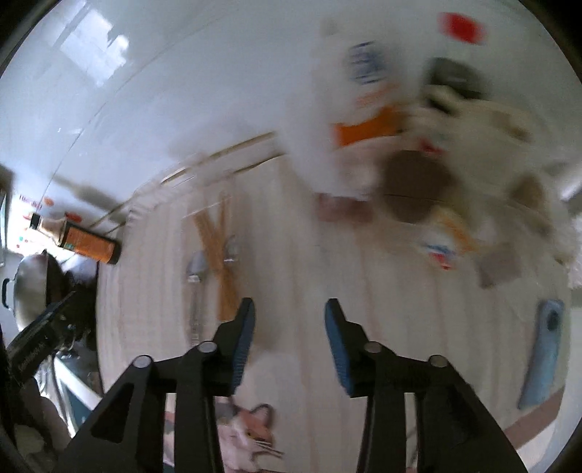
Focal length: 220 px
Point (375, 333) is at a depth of 8.6 in.
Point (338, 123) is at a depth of 6.8 in.
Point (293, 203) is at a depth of 11.4 in.
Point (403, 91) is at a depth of 7.4 in.
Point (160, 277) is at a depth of 13.2 in.
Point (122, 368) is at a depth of 12.6 in.
